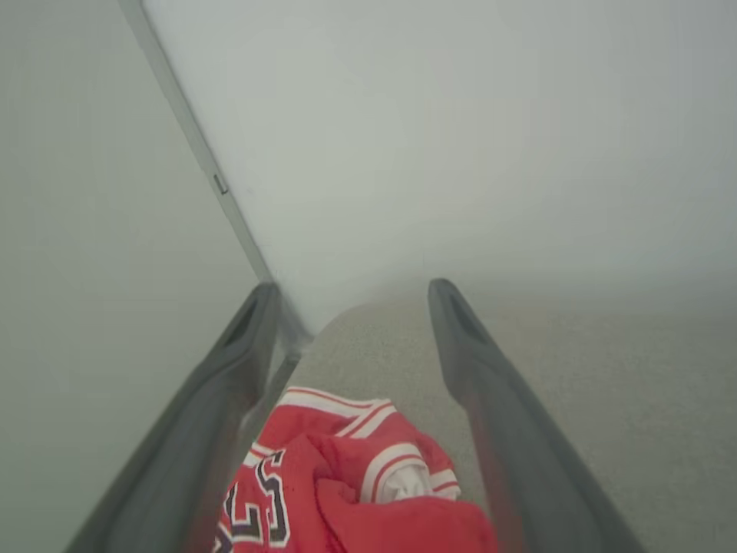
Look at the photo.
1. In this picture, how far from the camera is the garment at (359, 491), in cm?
Approx. 24.8 cm
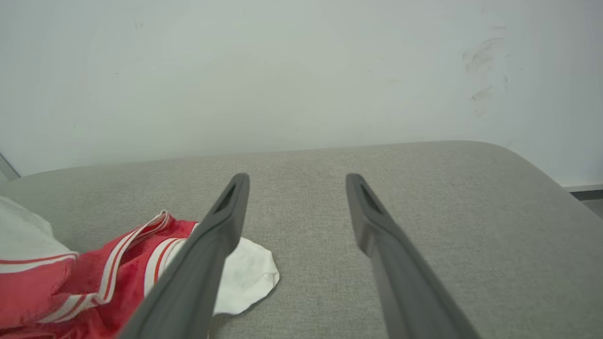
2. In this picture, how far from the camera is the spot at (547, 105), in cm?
Approx. 57.6 cm
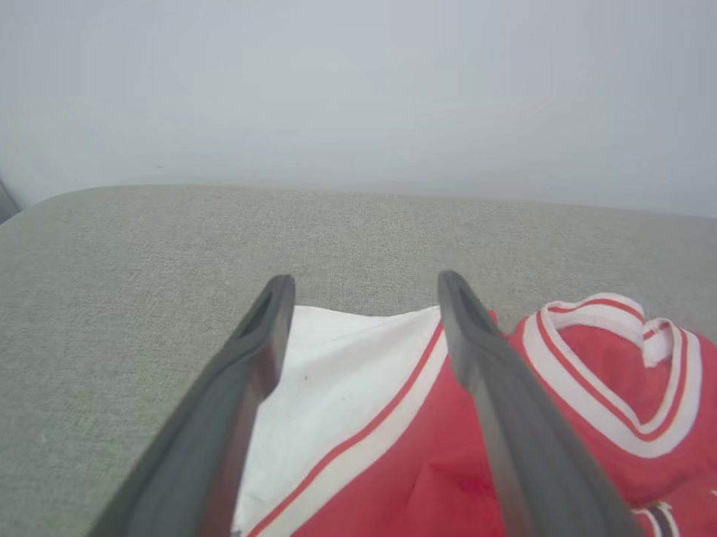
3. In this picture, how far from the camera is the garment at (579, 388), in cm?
Approx. 16.0 cm
